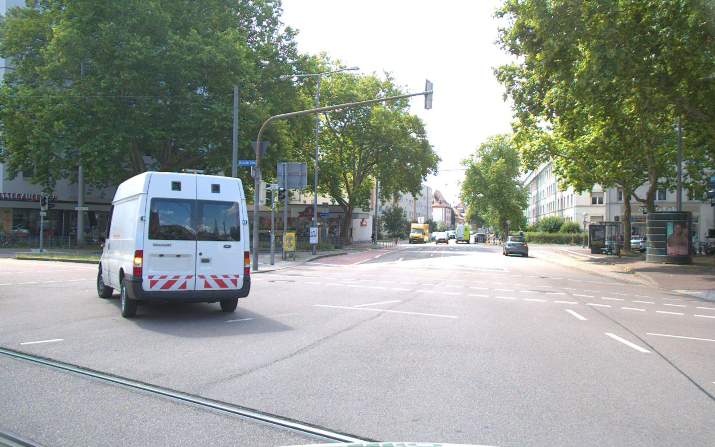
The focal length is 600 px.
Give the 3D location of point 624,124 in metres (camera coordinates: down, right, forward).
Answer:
(-5.14, 14.76, 33.99)

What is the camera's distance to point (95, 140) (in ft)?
115

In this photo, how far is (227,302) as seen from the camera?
34.2 feet

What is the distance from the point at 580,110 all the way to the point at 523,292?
57.6 ft

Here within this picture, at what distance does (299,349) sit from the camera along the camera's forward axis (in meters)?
7.66

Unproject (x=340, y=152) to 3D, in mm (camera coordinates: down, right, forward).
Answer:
(-6858, -2381, 64022)

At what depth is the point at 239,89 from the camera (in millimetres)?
36129

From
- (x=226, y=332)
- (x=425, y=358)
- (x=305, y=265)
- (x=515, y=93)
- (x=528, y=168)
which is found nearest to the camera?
(x=425, y=358)

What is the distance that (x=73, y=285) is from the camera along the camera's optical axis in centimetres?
1566

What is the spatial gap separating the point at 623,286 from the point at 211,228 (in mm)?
13010

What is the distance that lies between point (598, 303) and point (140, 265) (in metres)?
9.28

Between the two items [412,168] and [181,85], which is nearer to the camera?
[181,85]

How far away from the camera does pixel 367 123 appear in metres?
59.3

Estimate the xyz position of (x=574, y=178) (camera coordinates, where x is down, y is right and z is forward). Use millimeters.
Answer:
(-3398, 18273, 51971)

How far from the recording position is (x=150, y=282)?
905 centimetres

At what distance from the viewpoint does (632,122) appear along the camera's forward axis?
1419 inches

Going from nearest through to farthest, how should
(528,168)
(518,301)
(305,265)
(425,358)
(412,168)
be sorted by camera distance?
(425,358) < (518,301) < (305,265) < (528,168) < (412,168)

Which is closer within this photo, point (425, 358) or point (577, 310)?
point (425, 358)

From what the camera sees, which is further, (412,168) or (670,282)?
(412,168)

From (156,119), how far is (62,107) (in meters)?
9.10

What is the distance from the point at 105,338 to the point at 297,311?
359cm

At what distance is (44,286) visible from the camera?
1549 cm

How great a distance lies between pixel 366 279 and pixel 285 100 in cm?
2572
